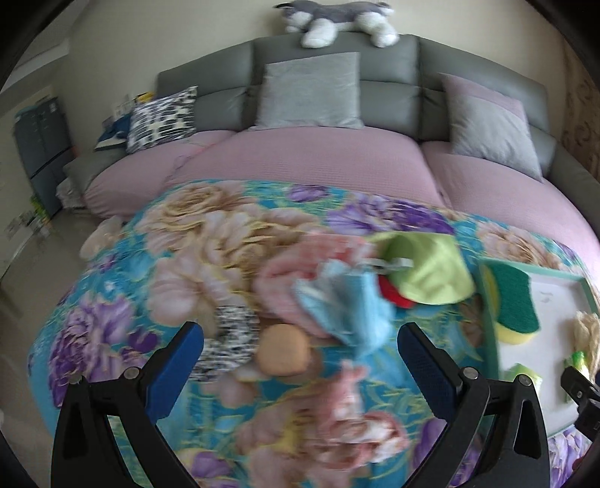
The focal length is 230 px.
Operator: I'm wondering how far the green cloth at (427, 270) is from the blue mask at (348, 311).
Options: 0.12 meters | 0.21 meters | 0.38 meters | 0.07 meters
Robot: 0.12 meters
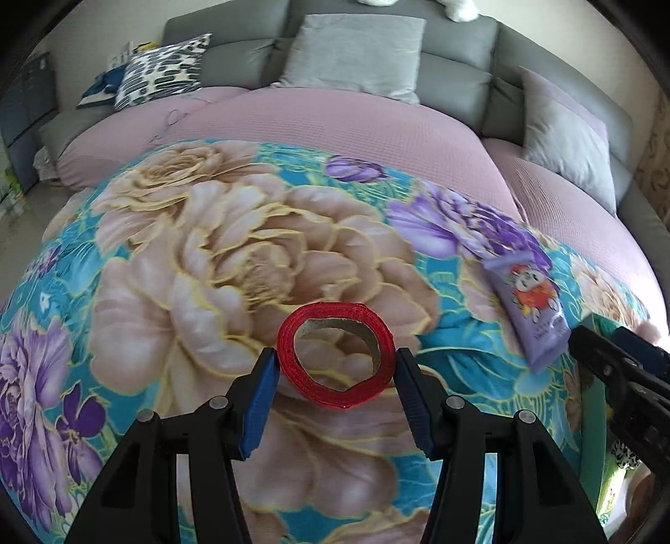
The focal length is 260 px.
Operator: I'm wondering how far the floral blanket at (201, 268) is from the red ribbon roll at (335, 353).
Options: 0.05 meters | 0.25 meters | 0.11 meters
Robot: 0.11 meters
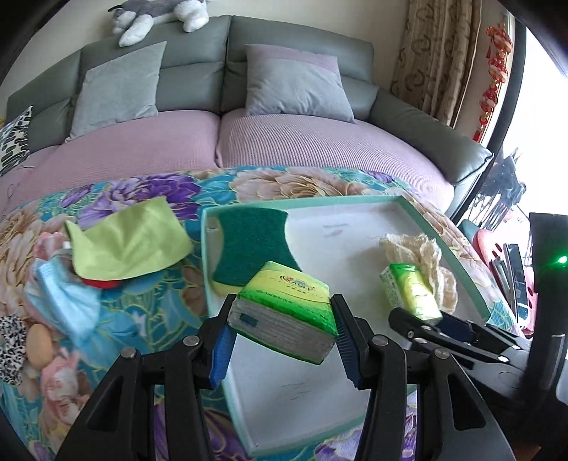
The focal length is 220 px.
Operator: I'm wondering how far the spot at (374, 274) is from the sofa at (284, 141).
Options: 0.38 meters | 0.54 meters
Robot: 0.38 meters
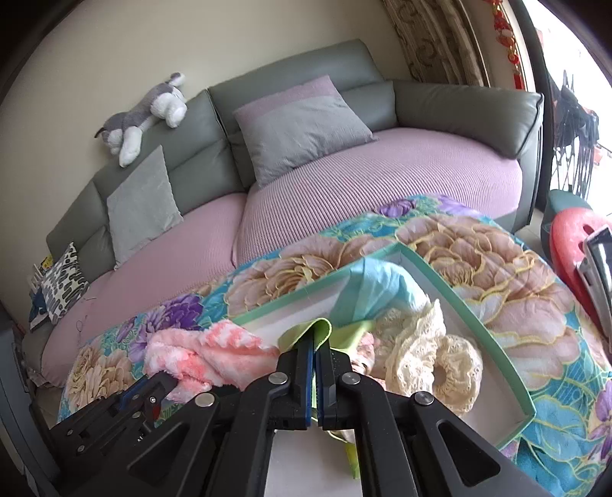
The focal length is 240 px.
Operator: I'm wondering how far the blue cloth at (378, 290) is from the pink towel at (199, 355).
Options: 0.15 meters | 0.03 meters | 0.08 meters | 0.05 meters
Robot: 0.15 meters
